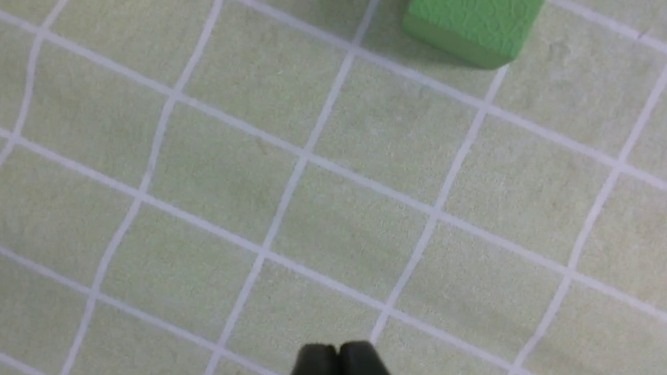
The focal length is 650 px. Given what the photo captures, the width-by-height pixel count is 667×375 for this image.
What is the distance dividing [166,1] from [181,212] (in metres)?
0.074

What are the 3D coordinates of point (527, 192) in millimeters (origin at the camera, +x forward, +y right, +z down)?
(230, 67, 2)

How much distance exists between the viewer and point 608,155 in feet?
0.751

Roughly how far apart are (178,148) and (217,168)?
16mm

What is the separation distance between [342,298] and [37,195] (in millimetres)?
118

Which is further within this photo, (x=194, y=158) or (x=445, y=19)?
(x=194, y=158)

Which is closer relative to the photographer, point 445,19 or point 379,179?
point 445,19

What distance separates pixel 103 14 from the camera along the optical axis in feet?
0.762

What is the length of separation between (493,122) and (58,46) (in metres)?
0.155

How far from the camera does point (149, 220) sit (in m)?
0.237

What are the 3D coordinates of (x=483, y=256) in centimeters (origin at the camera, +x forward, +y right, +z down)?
(23.2, 5.3, 2.5)

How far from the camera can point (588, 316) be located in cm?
23.2

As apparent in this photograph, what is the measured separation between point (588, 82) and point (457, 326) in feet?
0.311

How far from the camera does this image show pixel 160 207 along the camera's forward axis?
236mm

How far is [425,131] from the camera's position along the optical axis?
23.1cm

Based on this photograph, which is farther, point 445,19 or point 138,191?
point 138,191

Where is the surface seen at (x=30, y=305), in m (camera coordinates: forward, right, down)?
(0.242, -0.114, 0.044)

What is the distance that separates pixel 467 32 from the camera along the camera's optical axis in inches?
7.61

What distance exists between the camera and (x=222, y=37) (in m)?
0.232

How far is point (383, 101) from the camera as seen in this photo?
0.757 ft

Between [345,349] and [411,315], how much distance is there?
0.129 metres
